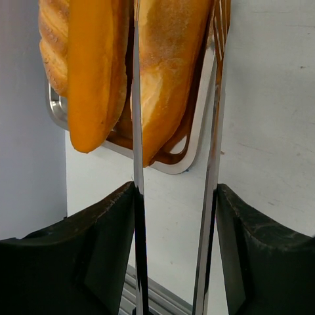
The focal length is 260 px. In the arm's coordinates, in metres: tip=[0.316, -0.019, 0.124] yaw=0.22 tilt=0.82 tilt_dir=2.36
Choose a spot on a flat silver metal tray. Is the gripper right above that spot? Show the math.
Flat silver metal tray: pixel (180, 166)
Going straight down, the gripper lands at: (240, 154)
Error right in the image ~ -0.068 m
Error up in the image ~ -0.021 m
Image right, in the arm's axes = (cos(yaw), sin(yaw)) = (cos(0.22), sin(0.22)) = (0.976, 0.218)
Image up, in the arm's axes = (-sin(yaw), cos(yaw)) = (-0.218, 0.976)
Move = error right * image right + error up * image up = -0.068 * (0.976, 0.218) + (-0.021) * (-0.218, 0.976) = (-0.062, -0.035) m
Target = tip + move = (0.316, -0.019) + (-0.062, -0.035) = (0.254, -0.054) m
Length of the move = sqrt((-0.062)**2 + (-0.035)**2) = 0.071 m
Lined up (within 0.02 m)? 0.071 >= 0.02, so no
